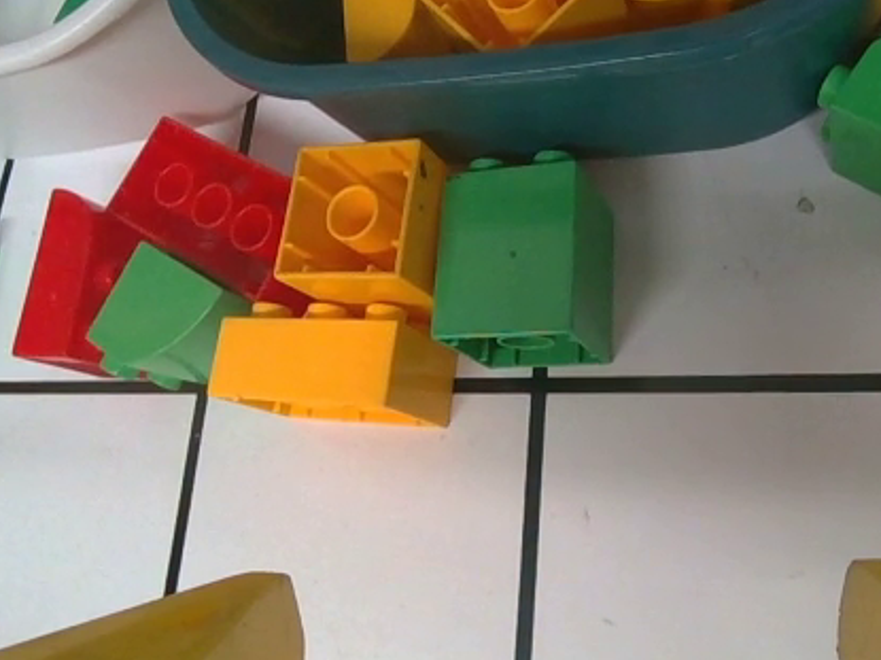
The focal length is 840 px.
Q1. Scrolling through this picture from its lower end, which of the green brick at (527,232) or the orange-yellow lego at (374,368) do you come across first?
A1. the orange-yellow lego

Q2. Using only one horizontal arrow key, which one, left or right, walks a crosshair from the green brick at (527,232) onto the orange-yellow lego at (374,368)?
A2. left

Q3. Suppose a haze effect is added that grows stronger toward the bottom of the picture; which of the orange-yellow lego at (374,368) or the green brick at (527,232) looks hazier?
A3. the orange-yellow lego

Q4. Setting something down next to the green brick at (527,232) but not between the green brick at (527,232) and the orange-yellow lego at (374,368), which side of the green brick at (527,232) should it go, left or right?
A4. right

